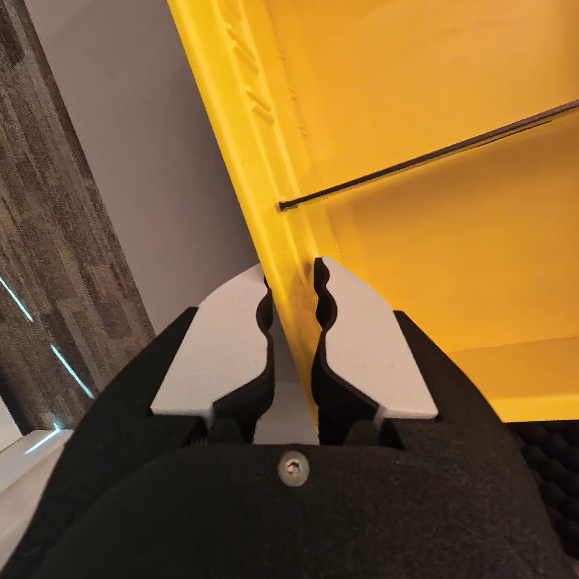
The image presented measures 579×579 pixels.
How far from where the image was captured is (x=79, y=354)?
1.51 metres

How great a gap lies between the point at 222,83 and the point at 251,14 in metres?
0.07

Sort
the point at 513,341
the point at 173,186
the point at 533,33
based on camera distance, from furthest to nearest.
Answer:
the point at 173,186 → the point at 513,341 → the point at 533,33

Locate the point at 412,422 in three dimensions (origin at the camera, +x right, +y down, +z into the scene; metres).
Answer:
(0.028, 0.030, 0.061)

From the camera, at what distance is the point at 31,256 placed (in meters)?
1.38

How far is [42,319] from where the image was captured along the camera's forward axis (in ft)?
4.95

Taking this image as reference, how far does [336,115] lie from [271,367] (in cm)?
15.8

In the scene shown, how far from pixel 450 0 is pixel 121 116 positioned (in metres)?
0.23

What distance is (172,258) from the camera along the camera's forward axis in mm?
239

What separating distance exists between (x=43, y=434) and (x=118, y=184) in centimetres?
239.1

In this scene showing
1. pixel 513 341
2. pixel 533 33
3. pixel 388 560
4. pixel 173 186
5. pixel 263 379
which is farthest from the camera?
pixel 173 186

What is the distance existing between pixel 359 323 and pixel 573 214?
0.506 ft

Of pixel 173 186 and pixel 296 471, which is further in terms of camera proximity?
pixel 173 186

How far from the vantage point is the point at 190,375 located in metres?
0.07

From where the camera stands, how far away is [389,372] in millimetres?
72

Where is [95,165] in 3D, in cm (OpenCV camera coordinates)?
(-16.5, -10.6, 23.1)

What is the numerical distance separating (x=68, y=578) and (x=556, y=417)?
19.6 cm

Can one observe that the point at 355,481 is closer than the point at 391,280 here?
Yes

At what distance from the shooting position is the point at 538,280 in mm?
157

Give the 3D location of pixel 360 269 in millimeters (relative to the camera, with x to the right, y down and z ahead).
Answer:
(50, -14, 185)

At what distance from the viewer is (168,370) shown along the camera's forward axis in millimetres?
73

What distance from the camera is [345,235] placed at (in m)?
0.18
